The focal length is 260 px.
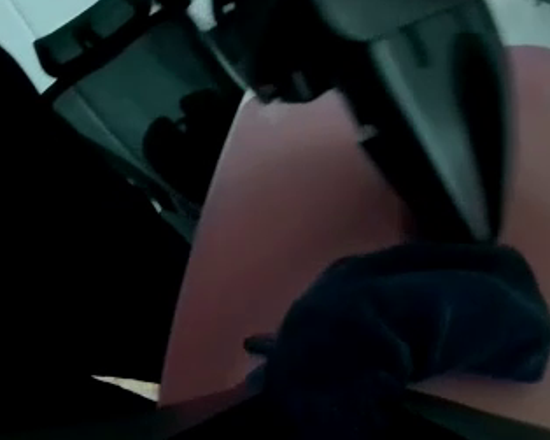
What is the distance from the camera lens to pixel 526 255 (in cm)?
9.7

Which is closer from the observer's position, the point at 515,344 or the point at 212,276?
the point at 515,344

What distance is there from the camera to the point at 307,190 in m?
0.20

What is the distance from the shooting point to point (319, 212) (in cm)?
17.6

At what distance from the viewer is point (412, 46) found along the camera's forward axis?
0.06 m

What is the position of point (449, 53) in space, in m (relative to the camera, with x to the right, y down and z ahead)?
(0.052, -0.055, 0.067)

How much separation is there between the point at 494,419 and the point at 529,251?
94mm

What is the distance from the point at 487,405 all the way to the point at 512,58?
358mm

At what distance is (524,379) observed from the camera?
6.9 centimetres

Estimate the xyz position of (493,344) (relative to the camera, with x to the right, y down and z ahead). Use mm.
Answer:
(97, 55, 86)

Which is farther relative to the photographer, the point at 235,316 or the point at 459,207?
the point at 235,316

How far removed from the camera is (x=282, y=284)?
0.15m

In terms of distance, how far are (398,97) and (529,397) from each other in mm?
126

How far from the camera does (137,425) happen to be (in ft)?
0.22

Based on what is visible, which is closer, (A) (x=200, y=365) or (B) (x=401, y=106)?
(B) (x=401, y=106)

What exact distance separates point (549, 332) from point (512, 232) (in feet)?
0.19

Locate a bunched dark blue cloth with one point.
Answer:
[408, 319]

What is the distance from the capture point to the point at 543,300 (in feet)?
0.26
